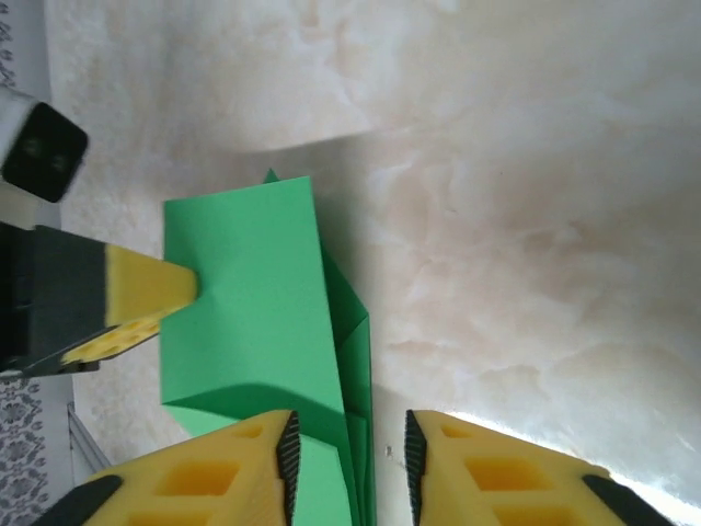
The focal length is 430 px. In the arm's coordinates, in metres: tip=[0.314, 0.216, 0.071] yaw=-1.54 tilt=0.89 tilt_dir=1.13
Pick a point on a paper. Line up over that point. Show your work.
Paper: at (252, 296)
Going straight down, the gripper lands at: (498, 367)
Error right in the image: about -0.097 m
Error up in the image: about 0.015 m
Image right, in the arm's axes = (cos(yaw), sin(yaw)) = (cos(-1.54), sin(-1.54)) = (0.031, -1.000)
Image up, in the arm's axes = (-sin(yaw), cos(yaw)) = (1.000, 0.031)
Move = error right * image right + error up * image up = -0.097 * (0.031, -1.000) + 0.015 * (1.000, 0.031) = (0.012, 0.097) m
New position = tip + move = (0.314, 0.216) + (0.012, 0.097) = (0.326, 0.313) m
Distance to move = sqrt(0.012^2 + 0.097^2) = 0.098 m
Already lined up (within 0.02 m)? 0.098 >= 0.02, so no
